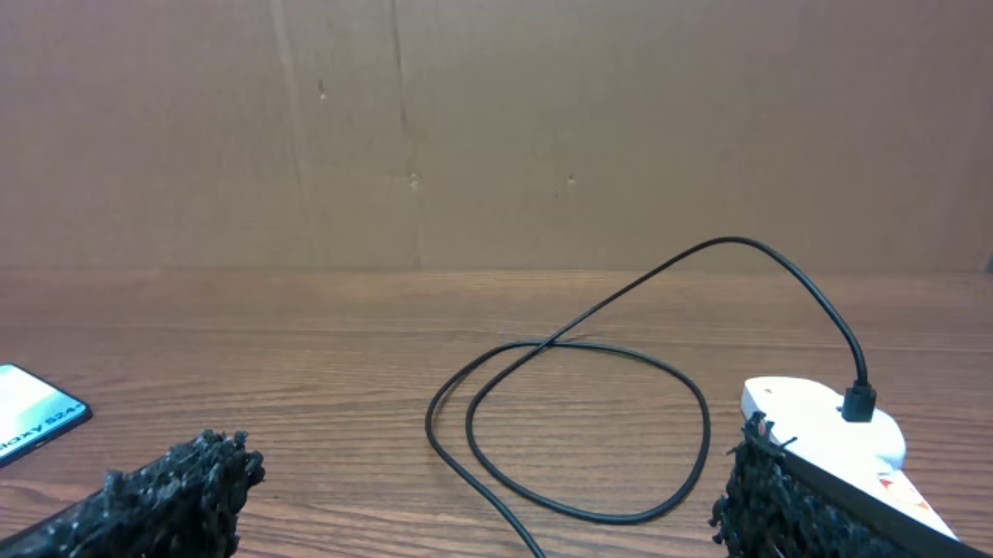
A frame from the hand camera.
The forward offset of the white adapter from the gripper's fingertips along the gripper's axis is 134 millimeters.
Measured left/right from the fingertips, the white adapter sits 195 millimeters right.
